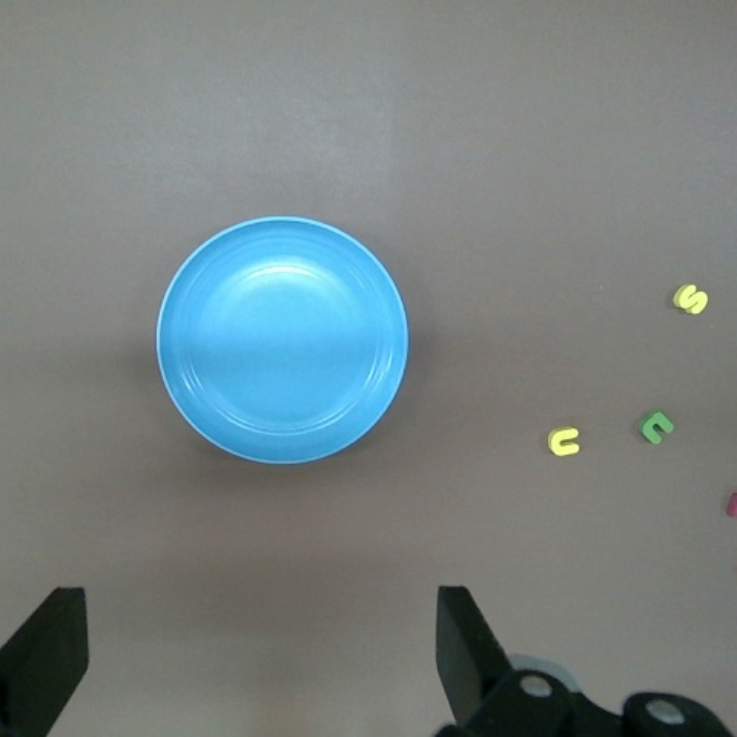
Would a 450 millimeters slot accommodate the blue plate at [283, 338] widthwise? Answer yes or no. Yes
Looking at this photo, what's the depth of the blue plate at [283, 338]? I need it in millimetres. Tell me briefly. I'd say 481 millimeters.
